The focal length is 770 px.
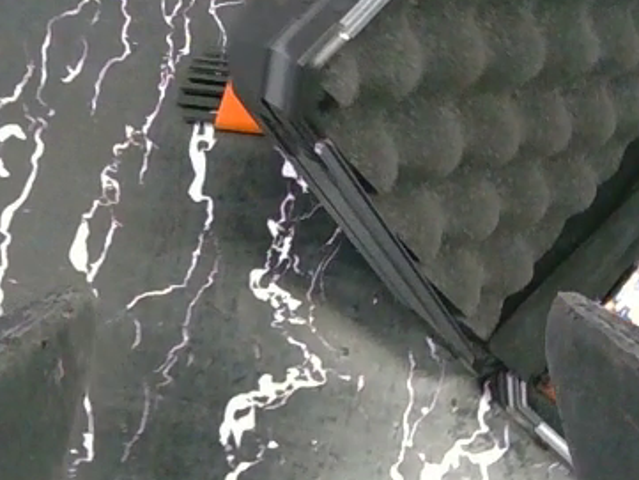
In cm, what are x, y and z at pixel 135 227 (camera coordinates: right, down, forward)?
(-10.1, -0.7, 42.1)

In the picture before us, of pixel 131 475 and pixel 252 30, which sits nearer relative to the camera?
pixel 252 30

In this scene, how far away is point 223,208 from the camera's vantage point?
0.424 meters

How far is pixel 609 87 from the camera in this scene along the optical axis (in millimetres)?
341

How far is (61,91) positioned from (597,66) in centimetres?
28.6

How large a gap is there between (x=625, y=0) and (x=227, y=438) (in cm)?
28.5

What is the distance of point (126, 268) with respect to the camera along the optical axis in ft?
1.371

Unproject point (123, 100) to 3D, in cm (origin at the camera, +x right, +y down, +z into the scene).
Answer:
(-11.1, -7.9, 43.1)

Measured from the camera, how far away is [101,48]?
0.435 m

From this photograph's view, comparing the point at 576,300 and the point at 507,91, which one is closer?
the point at 576,300

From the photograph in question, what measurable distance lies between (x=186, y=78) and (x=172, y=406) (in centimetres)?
18.1

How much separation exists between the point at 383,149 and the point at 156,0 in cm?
23.8

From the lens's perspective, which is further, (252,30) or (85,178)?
(85,178)

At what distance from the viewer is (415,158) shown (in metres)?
0.274

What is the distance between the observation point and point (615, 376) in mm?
115

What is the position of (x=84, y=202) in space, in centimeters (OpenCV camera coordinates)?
(-12.9, -2.1, 42.3)

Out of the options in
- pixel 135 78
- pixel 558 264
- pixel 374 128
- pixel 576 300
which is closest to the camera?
pixel 576 300

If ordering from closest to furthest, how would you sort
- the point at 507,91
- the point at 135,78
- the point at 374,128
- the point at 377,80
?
the point at 377,80
the point at 374,128
the point at 507,91
the point at 135,78

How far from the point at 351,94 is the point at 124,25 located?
0.844 ft

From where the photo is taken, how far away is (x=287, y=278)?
0.419 meters

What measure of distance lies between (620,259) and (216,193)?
0.213 meters

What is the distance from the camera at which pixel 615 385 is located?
115 millimetres

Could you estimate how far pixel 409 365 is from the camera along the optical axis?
16.30 inches
